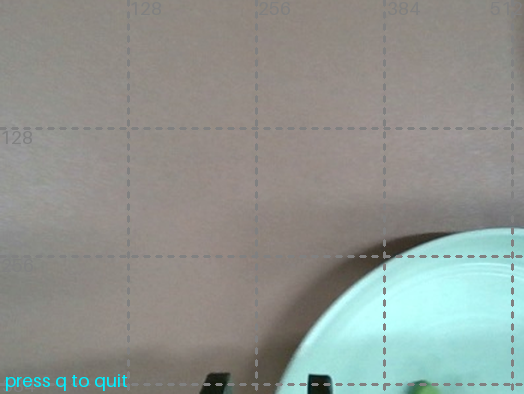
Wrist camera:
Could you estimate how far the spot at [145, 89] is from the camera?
8.6in.
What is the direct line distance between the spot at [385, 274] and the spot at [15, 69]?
6.7in.
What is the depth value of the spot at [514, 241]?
8.0in.
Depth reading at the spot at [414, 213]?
8.9in.
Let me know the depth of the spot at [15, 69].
8.5in.
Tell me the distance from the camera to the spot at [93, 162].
8.5in.
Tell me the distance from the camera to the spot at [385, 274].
7.8in.
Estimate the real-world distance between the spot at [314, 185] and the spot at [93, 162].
3.7in.
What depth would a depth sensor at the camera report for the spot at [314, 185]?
8.8in.
